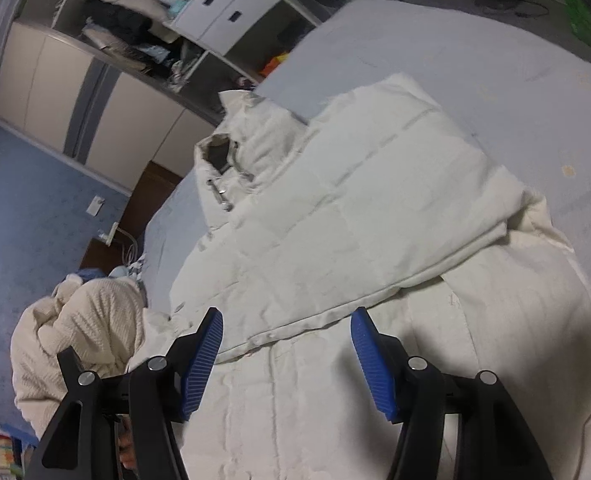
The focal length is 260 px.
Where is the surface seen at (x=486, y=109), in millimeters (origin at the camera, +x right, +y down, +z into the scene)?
(173, -121, 164)

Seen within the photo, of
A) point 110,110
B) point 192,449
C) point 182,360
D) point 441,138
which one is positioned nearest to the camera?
point 182,360

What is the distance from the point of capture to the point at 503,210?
123 millimetres

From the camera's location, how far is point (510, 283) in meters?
0.114

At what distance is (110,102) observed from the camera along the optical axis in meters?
1.203

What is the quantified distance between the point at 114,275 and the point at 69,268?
45.2 centimetres

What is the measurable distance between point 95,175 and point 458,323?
7.661 ft

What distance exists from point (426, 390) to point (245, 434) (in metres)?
0.234

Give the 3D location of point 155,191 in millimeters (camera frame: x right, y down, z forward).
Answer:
(-759, -274, 1243)

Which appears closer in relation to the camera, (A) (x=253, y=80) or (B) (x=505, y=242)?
(B) (x=505, y=242)

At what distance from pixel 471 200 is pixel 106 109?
6.456 ft

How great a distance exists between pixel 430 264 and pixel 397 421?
4.62 inches

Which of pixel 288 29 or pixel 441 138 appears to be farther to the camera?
pixel 288 29

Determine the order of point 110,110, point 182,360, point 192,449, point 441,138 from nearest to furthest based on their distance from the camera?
point 182,360 < point 441,138 < point 192,449 < point 110,110

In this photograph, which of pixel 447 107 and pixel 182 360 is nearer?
pixel 182 360

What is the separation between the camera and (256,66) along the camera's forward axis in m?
1.539

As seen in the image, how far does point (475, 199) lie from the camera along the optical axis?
0.449 feet

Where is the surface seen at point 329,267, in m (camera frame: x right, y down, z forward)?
(0.030, 0.024, 0.226)

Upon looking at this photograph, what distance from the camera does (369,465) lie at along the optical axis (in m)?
0.119

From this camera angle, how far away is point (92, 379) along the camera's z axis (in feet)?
0.187

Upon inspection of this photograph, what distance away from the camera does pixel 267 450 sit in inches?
7.12

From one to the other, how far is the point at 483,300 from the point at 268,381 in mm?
203

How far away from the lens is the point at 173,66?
125.9 centimetres
